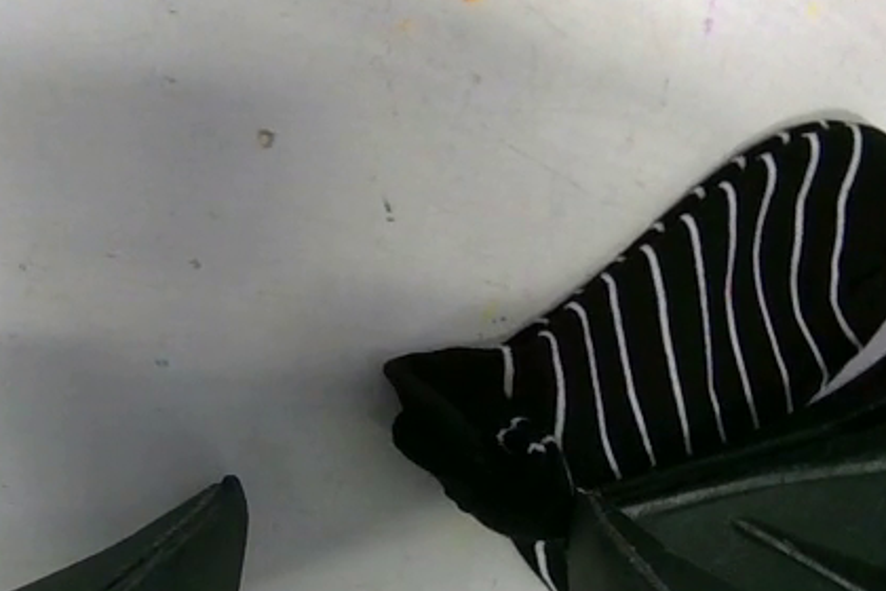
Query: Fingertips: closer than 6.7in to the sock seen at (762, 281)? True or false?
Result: true
